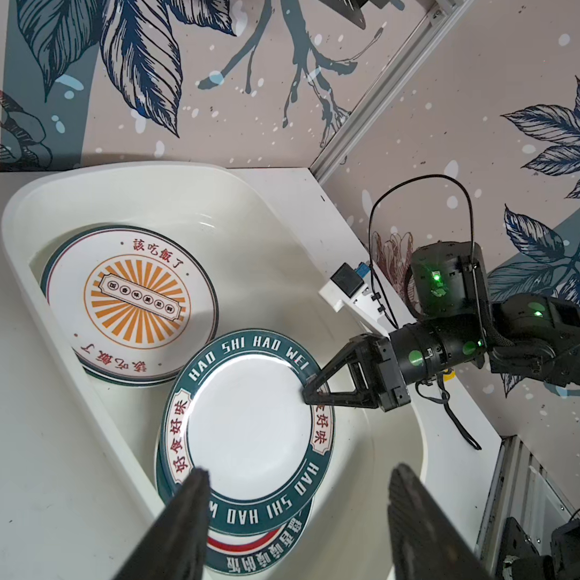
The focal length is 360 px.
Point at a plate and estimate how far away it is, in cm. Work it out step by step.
Pixel: (242, 426)
Opposite edges: (186, 364), (312, 495)
Apparent span = √((312 - 186)² + (495 - 364)²) = 182 px
True span ≈ 18.5 cm
Depth = focal length × true span / apparent span = 360 × 18.5 / 182 = 36.6 cm
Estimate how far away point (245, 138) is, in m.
0.676
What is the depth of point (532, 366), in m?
0.338
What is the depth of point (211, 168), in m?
0.492
